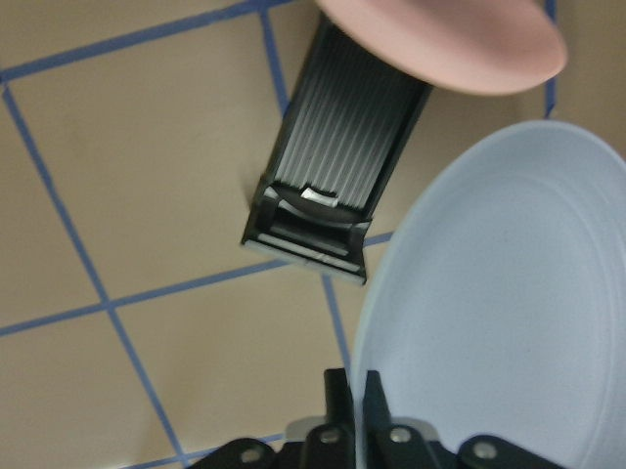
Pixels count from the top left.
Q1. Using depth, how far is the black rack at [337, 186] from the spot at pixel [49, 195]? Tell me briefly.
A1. It's about 10.8 in.

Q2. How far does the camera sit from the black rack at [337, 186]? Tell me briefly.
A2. Close to 16.4 in.

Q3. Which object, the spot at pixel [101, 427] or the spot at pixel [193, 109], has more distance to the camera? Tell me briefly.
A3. The spot at pixel [101, 427] is further.

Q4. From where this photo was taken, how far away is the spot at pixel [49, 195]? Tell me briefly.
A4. It's roughly 17.0 in from the lens.

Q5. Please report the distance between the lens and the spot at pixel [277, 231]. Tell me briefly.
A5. I'd estimate 16.8 in.

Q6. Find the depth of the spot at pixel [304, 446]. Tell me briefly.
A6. Estimated at 4.3 in.

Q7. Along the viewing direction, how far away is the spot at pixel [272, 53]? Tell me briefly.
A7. Approximately 15.1 in.

